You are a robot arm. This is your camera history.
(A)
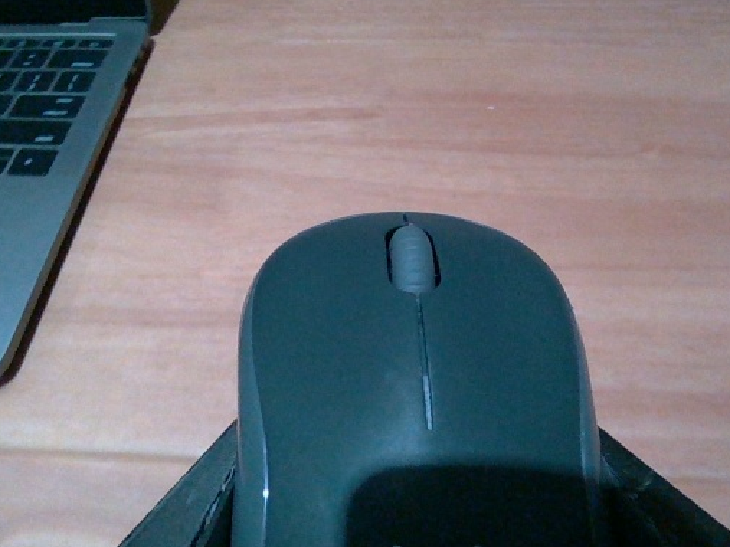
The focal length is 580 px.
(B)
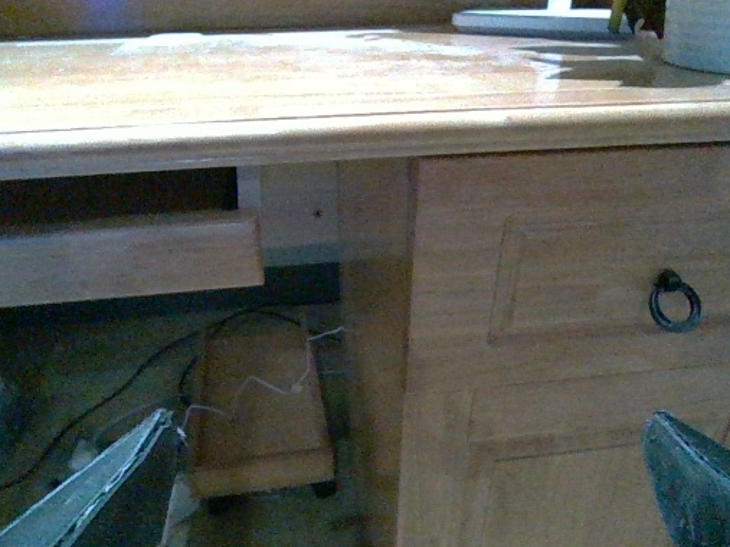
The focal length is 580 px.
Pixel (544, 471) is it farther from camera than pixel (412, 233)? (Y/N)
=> Y
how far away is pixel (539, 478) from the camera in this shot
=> around 539 millimeters
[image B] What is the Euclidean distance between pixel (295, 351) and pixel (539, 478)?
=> around 675 millimeters
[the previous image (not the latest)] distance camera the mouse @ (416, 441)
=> around 74 millimeters
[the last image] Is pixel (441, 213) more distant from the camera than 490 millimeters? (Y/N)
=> N
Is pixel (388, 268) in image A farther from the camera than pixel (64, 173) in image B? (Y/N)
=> N
